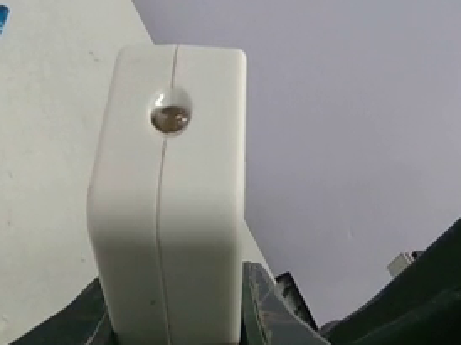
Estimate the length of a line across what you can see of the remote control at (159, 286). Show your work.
Physical size ≈ 1.9 cm
Opposite edges: (101, 286), (240, 287)
Apparent size = sqrt((240 - 101)^2 + (287 - 286)^2) = 139 px
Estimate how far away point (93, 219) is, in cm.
8.0
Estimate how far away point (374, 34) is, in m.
0.781
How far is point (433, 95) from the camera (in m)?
0.776
